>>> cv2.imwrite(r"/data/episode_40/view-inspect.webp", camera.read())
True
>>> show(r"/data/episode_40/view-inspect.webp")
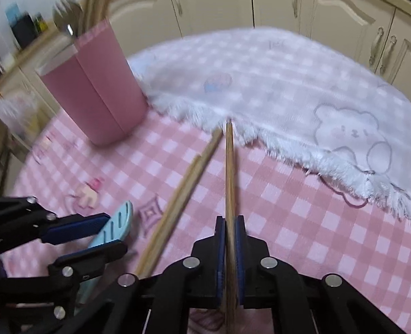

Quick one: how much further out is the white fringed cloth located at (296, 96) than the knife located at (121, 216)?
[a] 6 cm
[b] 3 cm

[b] 3 cm

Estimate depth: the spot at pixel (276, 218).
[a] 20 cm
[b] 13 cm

[b] 13 cm

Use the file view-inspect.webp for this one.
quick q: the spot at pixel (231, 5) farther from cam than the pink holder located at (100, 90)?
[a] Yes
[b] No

[a] Yes

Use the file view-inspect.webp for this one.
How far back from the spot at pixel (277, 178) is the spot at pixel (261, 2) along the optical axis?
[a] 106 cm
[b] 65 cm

[b] 65 cm

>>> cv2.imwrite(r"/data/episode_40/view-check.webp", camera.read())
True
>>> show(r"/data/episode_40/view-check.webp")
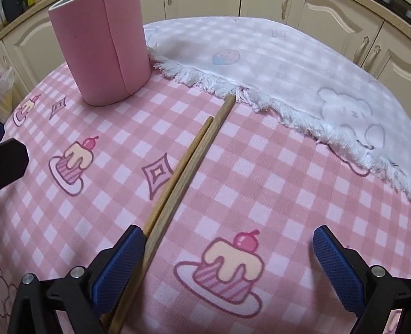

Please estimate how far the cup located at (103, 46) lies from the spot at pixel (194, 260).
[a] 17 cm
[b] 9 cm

[a] 17 cm

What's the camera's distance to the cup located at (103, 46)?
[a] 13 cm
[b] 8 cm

[a] 13 cm

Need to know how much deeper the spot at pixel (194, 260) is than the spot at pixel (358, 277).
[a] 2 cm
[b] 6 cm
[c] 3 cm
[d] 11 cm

[b] 6 cm

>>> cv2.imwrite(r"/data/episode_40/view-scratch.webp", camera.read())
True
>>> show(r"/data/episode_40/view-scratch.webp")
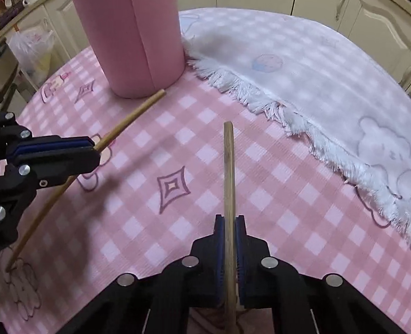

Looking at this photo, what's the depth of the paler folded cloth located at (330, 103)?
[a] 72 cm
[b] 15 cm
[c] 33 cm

[b] 15 cm

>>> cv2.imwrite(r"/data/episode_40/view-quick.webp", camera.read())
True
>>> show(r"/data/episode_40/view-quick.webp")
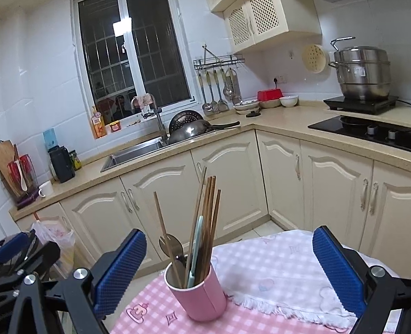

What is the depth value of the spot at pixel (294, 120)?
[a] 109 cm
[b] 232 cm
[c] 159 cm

[a] 109 cm

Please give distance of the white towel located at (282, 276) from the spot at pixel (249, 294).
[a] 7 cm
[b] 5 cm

[a] 7 cm

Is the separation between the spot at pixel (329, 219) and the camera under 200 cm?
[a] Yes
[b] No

[a] Yes

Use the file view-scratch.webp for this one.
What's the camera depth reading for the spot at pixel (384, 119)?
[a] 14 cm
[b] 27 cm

[a] 14 cm

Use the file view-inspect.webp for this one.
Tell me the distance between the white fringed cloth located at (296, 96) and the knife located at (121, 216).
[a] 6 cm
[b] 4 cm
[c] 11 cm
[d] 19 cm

[d] 19 cm

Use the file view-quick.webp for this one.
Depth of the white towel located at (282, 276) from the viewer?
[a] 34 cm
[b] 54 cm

[a] 34 cm

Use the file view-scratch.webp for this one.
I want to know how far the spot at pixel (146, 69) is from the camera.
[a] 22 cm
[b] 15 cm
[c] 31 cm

[b] 15 cm

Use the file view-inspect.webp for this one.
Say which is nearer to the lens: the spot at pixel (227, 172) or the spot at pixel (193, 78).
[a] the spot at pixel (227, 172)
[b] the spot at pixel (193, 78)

[a] the spot at pixel (227, 172)

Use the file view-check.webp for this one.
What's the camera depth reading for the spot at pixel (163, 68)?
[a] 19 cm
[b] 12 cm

[a] 19 cm

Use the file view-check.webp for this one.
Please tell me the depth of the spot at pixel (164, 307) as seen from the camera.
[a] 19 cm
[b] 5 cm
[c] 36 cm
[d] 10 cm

[d] 10 cm

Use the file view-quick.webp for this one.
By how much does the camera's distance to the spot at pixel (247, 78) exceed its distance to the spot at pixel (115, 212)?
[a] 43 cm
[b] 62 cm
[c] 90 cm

[b] 62 cm

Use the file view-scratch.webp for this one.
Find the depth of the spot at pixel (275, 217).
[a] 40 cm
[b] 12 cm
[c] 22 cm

[b] 12 cm

